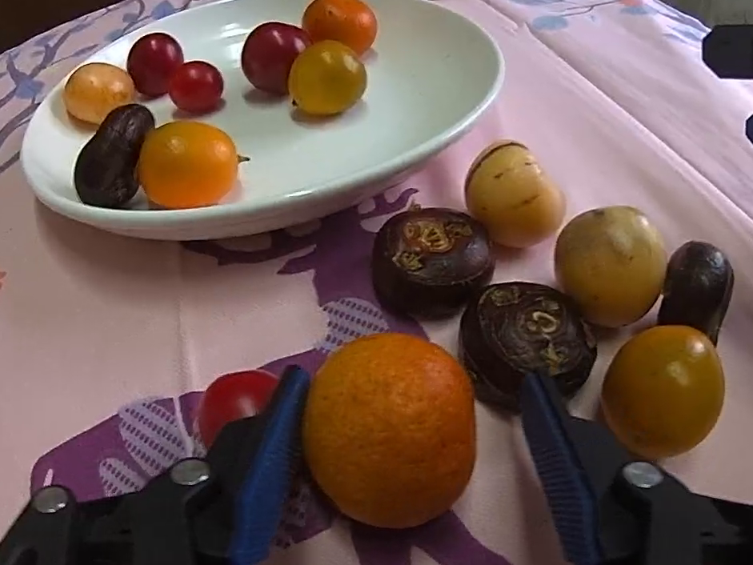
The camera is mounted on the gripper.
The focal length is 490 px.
Operator: I'm about to grab the dark fruit at (433, 260). How wide is it? [centimetres] Answer in a sentence.
Robot: From the image, the width of the dark fruit at (433, 260) is estimated at 4.0 cm.
Operator: Order the white plate at (433, 65) and the dark fruit at (433, 260) by distance to the camera: which is closest? Answer in a sentence.
Robot: From the camera's viewpoint, the closer of the white plate at (433, 65) and the dark fruit at (433, 260) is the dark fruit.
Operator: What is the depth value of the red cherry tomato at (273, 46)? [centimetres] Answer in a sentence.
Robot: The range from the camera to the red cherry tomato at (273, 46) is 23.0 cm.
